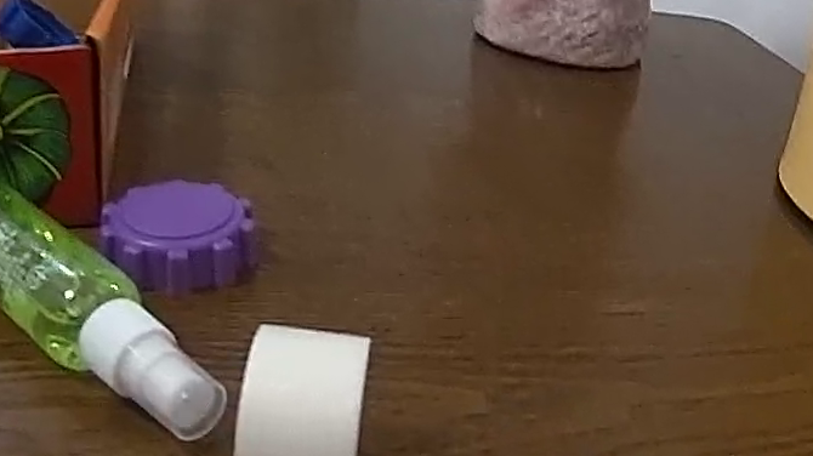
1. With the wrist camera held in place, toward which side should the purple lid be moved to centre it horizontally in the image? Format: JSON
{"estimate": "right"}
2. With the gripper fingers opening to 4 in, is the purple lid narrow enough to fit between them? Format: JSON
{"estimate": true}
